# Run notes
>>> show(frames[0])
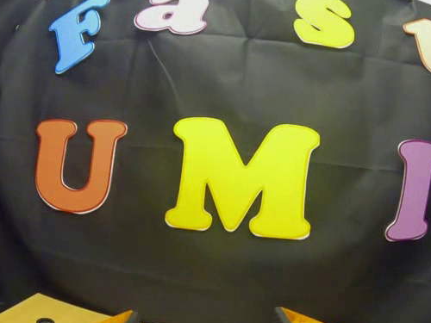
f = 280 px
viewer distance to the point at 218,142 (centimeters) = 69.3
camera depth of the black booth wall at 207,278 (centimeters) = 65.8
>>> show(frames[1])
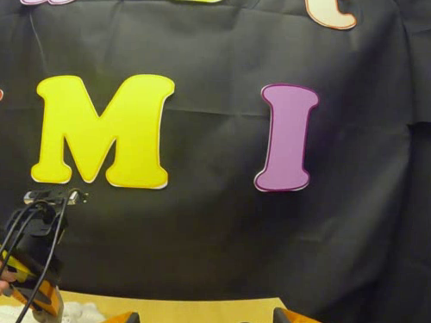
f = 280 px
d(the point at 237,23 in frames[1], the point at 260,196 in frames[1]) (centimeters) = 57.2
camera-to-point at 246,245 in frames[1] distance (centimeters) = 73.5
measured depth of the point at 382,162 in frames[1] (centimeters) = 77.2
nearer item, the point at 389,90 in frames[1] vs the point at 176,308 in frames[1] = point at 176,308 in frames[1]
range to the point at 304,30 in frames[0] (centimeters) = 73.8
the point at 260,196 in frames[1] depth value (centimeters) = 72.7
